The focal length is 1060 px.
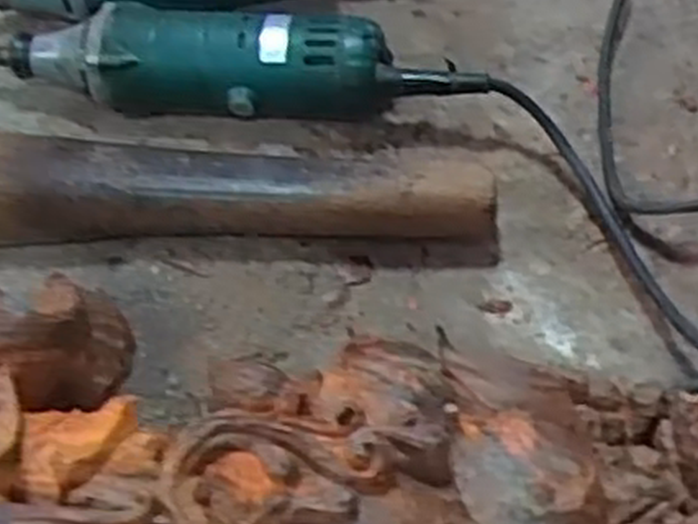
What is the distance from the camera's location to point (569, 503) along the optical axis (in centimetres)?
23.7

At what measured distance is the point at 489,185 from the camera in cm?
49.7

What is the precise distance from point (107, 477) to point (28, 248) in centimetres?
26.2

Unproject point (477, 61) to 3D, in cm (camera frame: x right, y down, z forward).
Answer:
(7.5, -11.8, 61.3)

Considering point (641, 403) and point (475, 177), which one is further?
point (475, 177)

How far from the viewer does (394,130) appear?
569 millimetres

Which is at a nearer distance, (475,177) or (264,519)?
(264,519)

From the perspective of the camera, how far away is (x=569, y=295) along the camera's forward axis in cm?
50.8

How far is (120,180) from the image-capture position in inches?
19.65

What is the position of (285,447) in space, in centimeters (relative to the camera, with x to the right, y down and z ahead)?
(-1.4, 4.0, 23.1)

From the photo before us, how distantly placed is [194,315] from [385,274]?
93 mm

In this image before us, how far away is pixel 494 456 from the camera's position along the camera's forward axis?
240 millimetres

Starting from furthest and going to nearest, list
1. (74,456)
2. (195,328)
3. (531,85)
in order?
(531,85) → (195,328) → (74,456)

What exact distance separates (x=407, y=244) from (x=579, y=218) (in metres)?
0.093

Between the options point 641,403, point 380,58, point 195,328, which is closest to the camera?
point 641,403

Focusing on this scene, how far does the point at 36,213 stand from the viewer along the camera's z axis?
0.507 meters

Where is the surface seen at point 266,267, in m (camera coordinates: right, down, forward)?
(-0.040, 0.003, 0.515)

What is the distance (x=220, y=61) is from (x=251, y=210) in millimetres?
92

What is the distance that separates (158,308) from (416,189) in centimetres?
13.3

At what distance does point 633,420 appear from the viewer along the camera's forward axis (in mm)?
311

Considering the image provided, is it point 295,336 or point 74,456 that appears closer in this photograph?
point 74,456

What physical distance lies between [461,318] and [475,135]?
11.9 centimetres

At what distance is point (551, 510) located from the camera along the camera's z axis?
0.234 m
